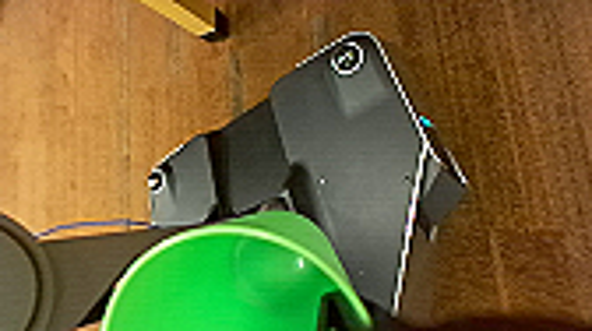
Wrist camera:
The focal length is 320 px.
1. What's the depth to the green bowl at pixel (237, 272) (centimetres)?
Approx. 17.5cm
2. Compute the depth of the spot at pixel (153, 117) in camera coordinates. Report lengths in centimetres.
Approx. 124.4cm
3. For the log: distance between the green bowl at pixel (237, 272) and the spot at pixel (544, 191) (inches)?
Approx. 27.1in
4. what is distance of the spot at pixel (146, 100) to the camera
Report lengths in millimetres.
Approx. 1276mm
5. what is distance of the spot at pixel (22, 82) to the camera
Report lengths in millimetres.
Approx. 1898mm
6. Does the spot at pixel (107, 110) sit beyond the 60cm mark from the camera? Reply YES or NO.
YES
